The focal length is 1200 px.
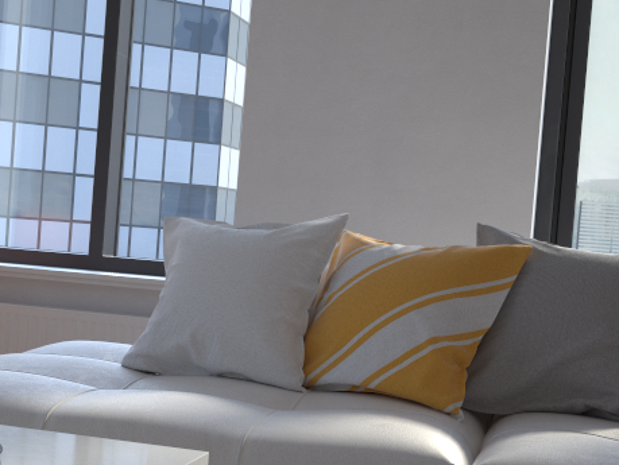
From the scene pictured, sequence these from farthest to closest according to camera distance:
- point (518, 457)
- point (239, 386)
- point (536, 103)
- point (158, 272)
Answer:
point (158, 272), point (536, 103), point (239, 386), point (518, 457)

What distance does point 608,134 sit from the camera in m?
4.38

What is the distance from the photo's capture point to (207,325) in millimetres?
2919

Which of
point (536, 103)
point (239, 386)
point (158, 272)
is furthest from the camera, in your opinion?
point (158, 272)

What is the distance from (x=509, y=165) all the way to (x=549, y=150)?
372mm

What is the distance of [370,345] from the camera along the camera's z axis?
2.80 metres

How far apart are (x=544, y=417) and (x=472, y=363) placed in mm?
227

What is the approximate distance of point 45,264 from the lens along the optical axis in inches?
184

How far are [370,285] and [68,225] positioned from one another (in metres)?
2.22

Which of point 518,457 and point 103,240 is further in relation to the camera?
point 103,240

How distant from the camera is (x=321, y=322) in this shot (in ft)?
9.57

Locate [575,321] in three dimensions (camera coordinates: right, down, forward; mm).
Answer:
(605, 205, 2793)

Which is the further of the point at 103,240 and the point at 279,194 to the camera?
the point at 103,240

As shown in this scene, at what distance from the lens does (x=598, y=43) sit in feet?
14.4

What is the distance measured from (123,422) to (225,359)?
0.58 m

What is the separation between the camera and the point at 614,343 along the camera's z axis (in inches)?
109

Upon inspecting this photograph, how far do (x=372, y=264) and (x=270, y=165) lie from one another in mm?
1278

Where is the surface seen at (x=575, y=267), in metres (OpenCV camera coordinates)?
(0.62, 0.08, 2.88)

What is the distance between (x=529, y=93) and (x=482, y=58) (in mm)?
193

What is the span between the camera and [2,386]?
2502 mm

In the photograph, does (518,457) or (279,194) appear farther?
(279,194)

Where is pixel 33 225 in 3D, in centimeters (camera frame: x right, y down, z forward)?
(-113, -3, 483)

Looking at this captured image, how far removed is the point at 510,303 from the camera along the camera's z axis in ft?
9.41
